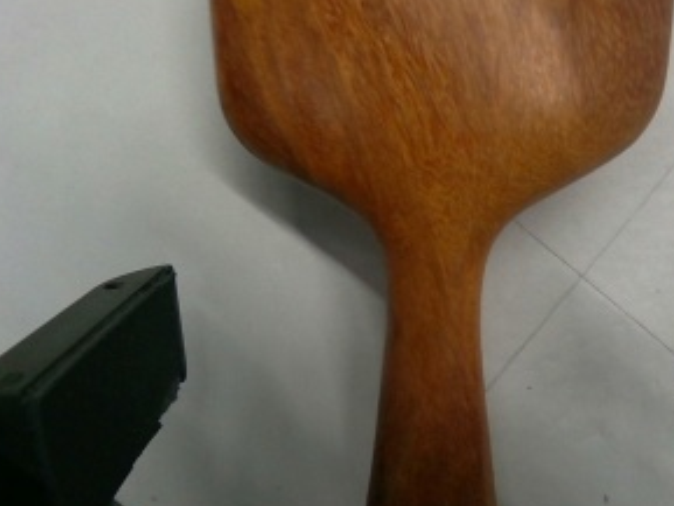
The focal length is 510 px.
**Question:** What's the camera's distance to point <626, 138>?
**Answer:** Roughly 8.4 cm.

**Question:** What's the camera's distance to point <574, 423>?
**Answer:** Roughly 11.0 cm.

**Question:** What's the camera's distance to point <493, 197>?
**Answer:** Roughly 8.5 cm.

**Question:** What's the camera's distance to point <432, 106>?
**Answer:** Roughly 8.3 cm.

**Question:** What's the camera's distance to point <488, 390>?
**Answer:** Roughly 11.3 cm.

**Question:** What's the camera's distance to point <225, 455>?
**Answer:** Roughly 12.0 cm.

